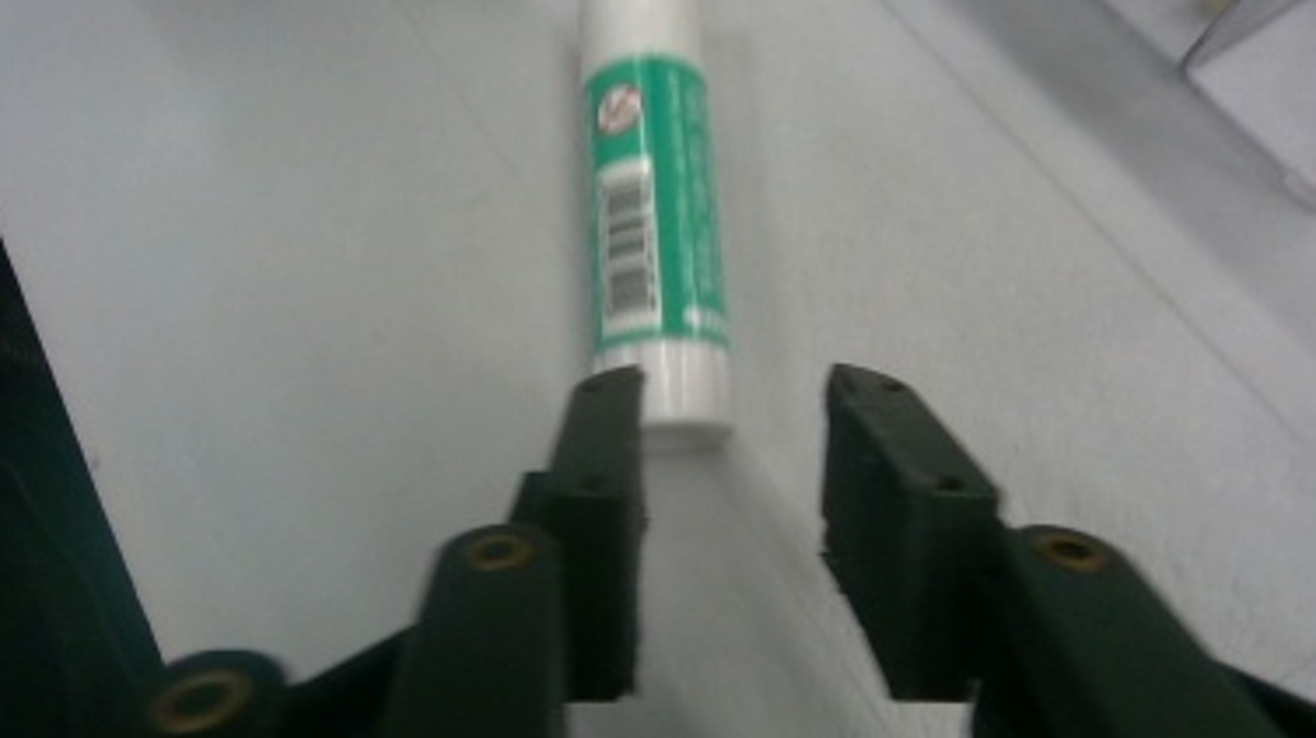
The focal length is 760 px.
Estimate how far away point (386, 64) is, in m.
0.179
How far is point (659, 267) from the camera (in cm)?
13.1
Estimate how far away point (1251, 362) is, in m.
0.143
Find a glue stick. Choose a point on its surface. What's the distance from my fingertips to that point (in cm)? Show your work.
Where the fingertips would meet: at (727, 431), depth ≈ 11.2 cm
Glue stick: at (649, 190), depth ≈ 13.5 cm
Forward = object depth - fingertip depth = 13.5 - 11.2 = 2.3 cm
Right of the fingertips ≈ -1.2 cm
Down from the fingertips ≈ -4.1 cm
Total distance = sqrt(forward^2 + right^2 + down^2) = sqrt(2.3^2 + (-1.2)^2 + (-4.1)^2) = 4.9 cm
